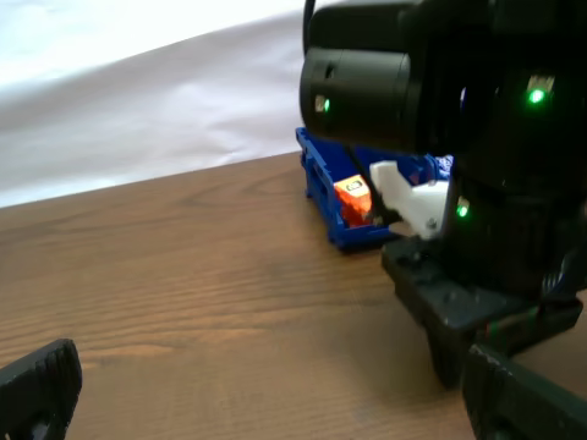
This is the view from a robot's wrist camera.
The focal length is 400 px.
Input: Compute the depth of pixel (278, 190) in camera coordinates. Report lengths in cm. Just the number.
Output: 53.2
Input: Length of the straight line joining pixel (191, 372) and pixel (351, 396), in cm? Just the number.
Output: 12.0
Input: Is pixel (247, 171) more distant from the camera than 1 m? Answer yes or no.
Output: No.
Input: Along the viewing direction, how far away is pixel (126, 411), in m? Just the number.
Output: 0.272
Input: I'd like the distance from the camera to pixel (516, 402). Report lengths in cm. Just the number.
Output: 7.4
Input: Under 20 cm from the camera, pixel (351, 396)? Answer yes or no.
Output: No.
